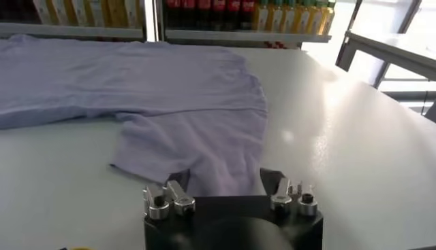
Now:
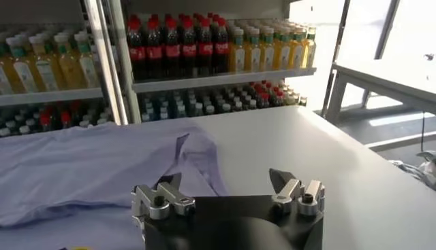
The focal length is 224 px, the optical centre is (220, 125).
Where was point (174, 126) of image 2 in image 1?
[209, 49]
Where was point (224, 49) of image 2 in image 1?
[250, 7]
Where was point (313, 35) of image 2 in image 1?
[333, 4]
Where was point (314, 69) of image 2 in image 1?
[329, 37]
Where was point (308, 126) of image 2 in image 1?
[311, 61]
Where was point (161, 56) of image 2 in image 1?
[194, 7]
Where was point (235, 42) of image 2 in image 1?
[260, 1]
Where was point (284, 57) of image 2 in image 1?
[303, 22]
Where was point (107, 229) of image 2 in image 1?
[174, 82]
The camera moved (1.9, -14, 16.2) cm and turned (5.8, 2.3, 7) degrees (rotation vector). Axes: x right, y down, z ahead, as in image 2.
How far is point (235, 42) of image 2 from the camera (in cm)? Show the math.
In image 1: (260, 1)
Lens distortion: small
With the camera's turn undone = (260, 1) rotated by (-5.8, -2.3, -7) degrees = (236, 26)
Parallax in y = 26 - 42 = -16 px
Pixels from centre = 26 - 125 = -99 px
Depth = (focal length · move down - pixels from centre · move ahead) / parallax = (224 · (-14) - (-99) · 16.2) / (-16) = (-3136 - (-1603.8)) / (-16) = -1532.2 / (-16) = 95.8 cm
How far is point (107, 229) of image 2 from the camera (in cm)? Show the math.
In image 1: (174, 82)
Lens distortion: small
With the camera's turn undone = (174, 82) rotated by (-5.8, -2.3, -7) degrees = (162, 111)
Parallax in y = 111 - 229 = -118 px
Pixels from centre = 111 - 125 = -14 px
Depth = (focal length · move down - pixels from centre · move ahead) / parallax = (224 · (-14) - (-14) · 16.2) / (-118) = (-3136 - (-226.8)) / (-118) = -2909.2 / (-118) = 24.7 cm
